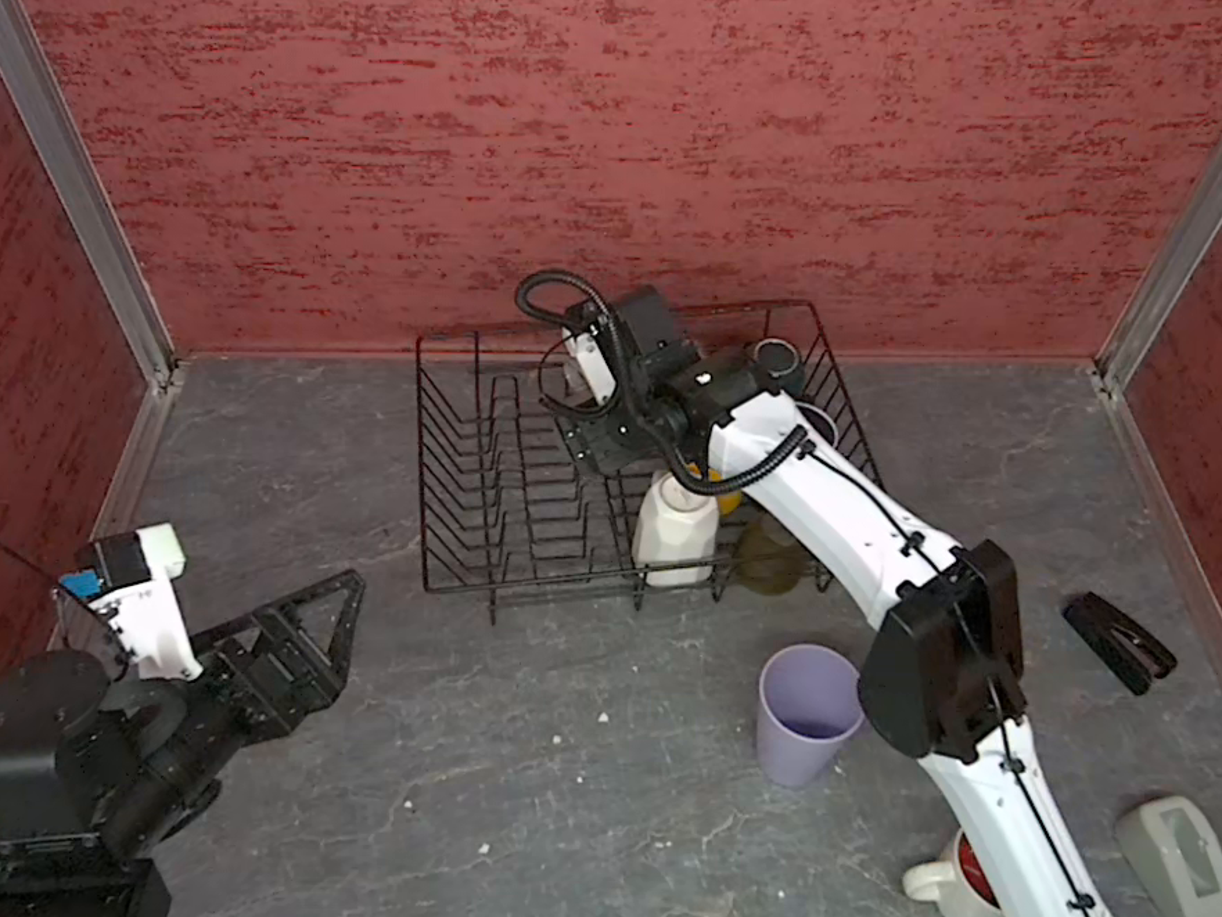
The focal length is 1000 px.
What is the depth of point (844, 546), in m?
0.645
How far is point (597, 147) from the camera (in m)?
1.037
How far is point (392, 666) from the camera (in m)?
0.974
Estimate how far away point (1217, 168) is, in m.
1.046
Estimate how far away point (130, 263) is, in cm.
115.4
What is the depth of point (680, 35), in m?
0.939
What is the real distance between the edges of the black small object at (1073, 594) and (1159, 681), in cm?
10.8
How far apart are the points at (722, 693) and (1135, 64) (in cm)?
72.9
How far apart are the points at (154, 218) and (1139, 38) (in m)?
1.030
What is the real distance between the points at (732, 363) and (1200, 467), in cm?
69.7
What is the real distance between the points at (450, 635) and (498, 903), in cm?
26.1
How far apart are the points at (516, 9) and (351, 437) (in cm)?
50.6
